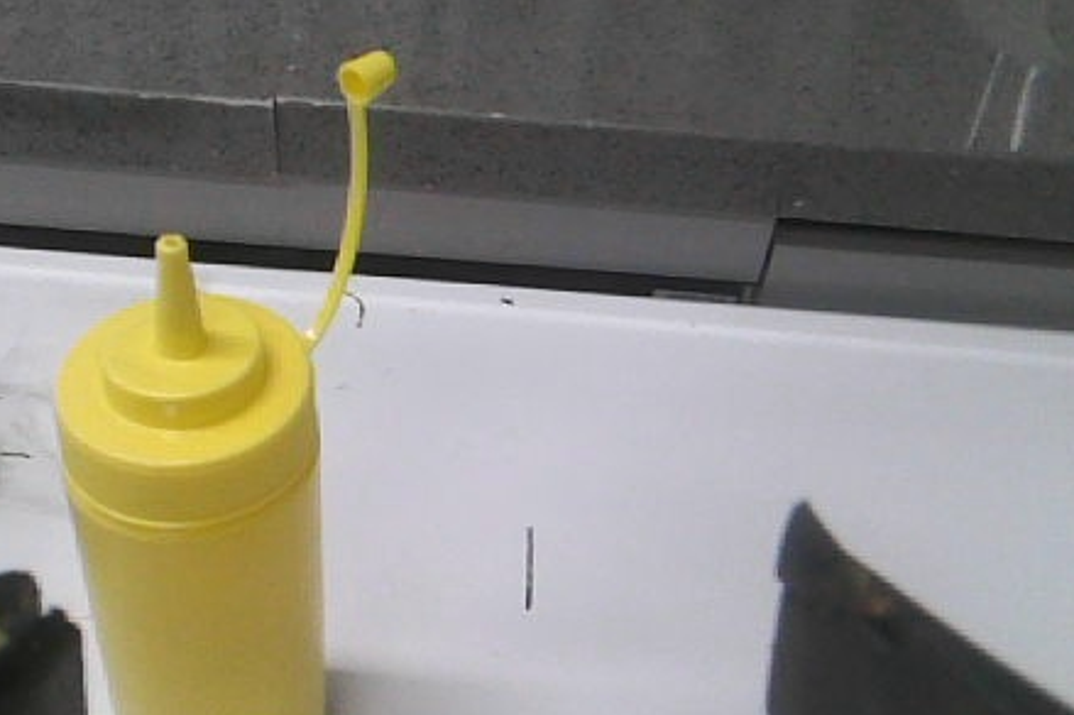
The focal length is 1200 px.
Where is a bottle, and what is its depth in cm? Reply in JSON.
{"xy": [187, 395], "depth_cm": 26.3}
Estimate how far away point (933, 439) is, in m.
0.50
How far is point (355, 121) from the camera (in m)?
0.24
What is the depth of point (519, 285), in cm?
57.9
